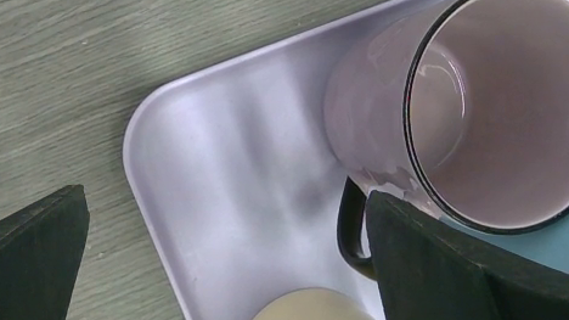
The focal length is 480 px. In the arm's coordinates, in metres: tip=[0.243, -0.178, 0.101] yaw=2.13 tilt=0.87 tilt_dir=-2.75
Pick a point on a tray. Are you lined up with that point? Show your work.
Tray: at (236, 175)
Where the gripper would land if lowered vertically: (194, 174)
Offset right in the image ≈ 0.021 m
Offset up in the image ≈ 0.000 m
Image right, in the arm's axes = (cos(yaw), sin(yaw)) = (cos(2.13), sin(2.13)) = (-0.531, 0.848)
Image up, in the arm's axes = (-sin(yaw), cos(yaw)) = (-0.848, -0.531)
Move = offset right × image right + offset up × image up = 0.021 × (-0.531, 0.848) + 0.000 × (-0.848, -0.531) = (-0.011, 0.018) m
Target = tip + move = (0.243, -0.178) + (-0.011, 0.018) = (0.232, -0.160) m
Distance to move = √((-0.011)² + 0.018²) = 0.021 m
Lined up (within 0.02 m)? 0.021 ≥ 0.02, so no
